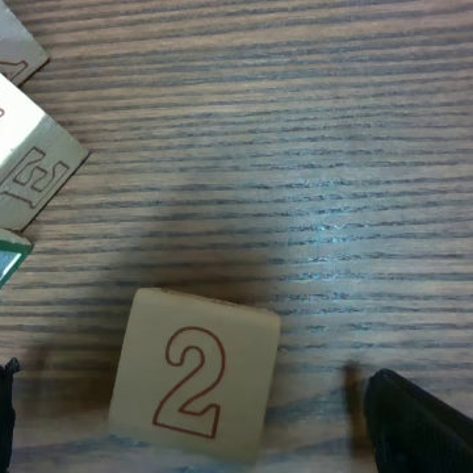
open gripper how much for the pale wooden cube at (199, 347) in cm? A rough figure will do. 3
